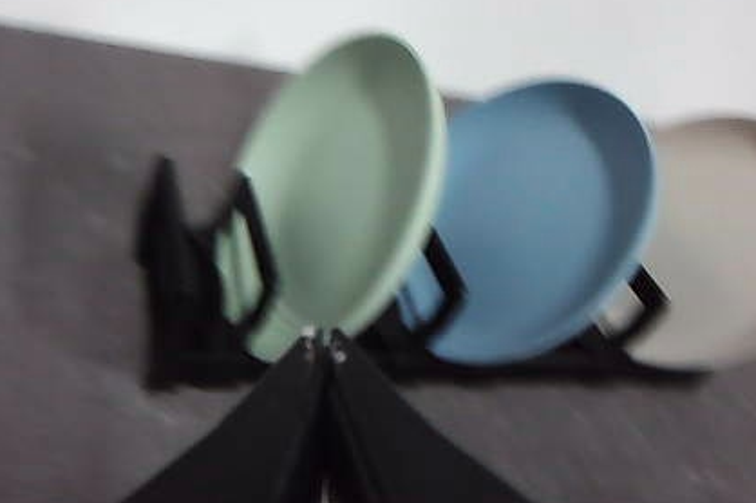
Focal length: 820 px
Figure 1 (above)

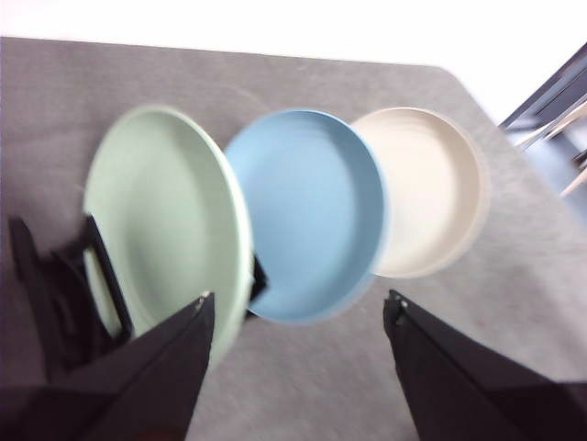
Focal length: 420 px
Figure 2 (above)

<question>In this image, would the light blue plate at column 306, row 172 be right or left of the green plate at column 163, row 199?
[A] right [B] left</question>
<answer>[A] right</answer>
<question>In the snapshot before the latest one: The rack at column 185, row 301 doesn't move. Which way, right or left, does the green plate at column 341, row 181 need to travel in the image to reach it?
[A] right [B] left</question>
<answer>[B] left</answer>
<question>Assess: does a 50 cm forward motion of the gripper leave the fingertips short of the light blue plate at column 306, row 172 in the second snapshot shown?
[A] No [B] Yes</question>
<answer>[A] No</answer>
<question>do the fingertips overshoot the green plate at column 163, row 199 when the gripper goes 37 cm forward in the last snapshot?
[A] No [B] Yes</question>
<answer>[B] Yes</answer>
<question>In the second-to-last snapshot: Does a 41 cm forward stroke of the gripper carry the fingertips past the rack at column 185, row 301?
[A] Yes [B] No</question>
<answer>[A] Yes</answer>
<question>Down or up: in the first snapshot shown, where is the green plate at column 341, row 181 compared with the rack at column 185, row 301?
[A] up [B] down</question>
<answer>[A] up</answer>
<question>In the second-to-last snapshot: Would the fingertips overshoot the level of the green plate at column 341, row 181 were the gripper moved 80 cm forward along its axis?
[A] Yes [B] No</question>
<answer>[A] Yes</answer>
